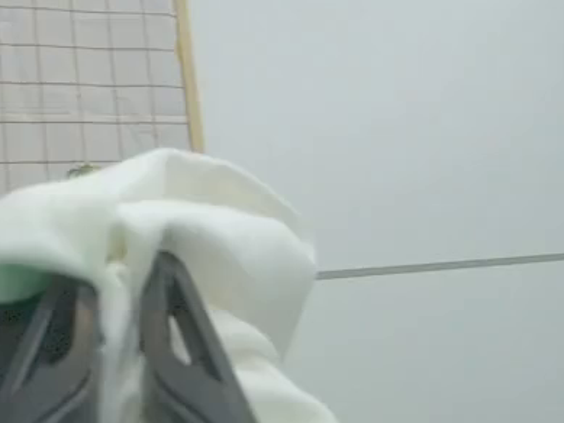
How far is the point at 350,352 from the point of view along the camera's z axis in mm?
1163

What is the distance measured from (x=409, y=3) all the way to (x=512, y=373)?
661mm

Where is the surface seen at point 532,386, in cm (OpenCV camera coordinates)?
(41.1, 29.6, 132.9)

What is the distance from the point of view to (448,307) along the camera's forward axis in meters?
1.27

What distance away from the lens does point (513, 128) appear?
4.648 ft

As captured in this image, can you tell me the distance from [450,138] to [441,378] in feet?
1.34

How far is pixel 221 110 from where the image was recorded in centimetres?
109.1

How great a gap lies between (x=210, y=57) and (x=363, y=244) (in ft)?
1.26

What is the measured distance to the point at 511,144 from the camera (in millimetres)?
1405

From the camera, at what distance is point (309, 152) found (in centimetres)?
117.8

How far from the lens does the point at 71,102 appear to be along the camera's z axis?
2.867 feet

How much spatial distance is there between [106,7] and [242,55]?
289 millimetres

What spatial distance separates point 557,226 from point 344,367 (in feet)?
1.69

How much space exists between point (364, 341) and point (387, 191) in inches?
9.76

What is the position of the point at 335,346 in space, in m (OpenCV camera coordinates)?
(0.079, 0.210, 1.151)

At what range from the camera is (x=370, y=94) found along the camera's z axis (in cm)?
126.4

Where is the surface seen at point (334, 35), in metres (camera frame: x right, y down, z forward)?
(0.081, -0.296, 1.251)

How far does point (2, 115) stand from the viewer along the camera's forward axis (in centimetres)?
82.4
